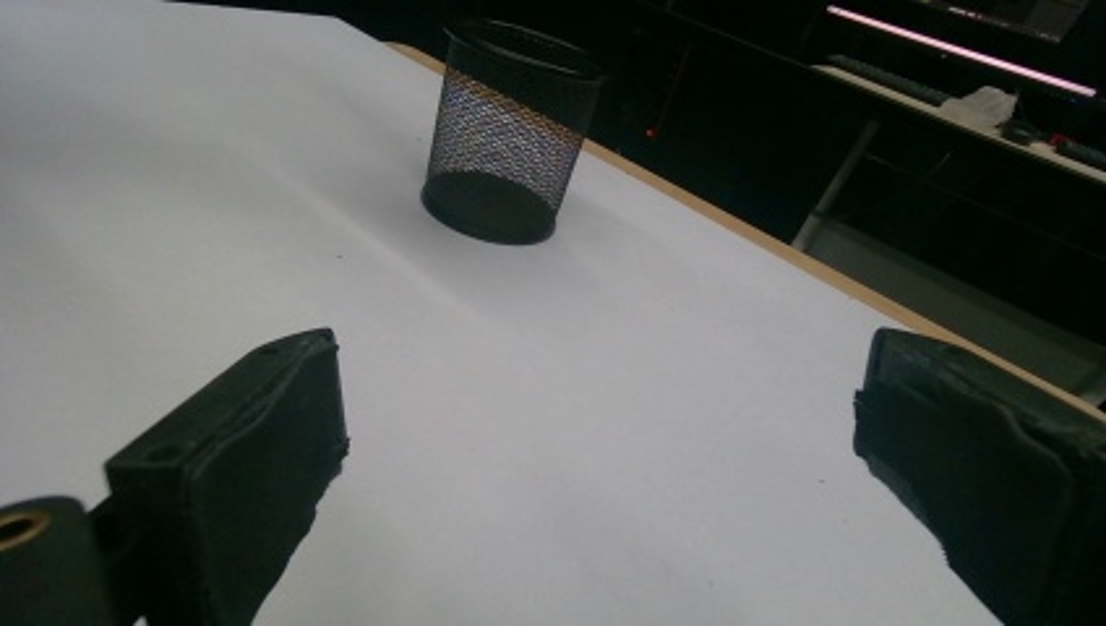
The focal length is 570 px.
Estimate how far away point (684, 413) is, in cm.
24.1
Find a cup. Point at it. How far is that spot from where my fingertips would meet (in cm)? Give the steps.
Where the fingertips would meet: pixel (596, 346), depth ~ 11.2 cm
Cup: pixel (523, 79), depth ~ 26.7 cm
Forward = object depth - fingertip depth = 26.7 - 11.2 = 15.5 cm
Right of the fingertips ~ -2.2 cm
Down from the fingertips ~ -11.7 cm
Total distance = sqrt(forward**2 + right**2 + down**2) = sqrt(15.5**2 + (-2.2)**2 + (-11.7)**2) = 19.5 cm
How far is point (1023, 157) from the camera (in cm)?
89.0
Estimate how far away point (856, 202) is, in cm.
154.0
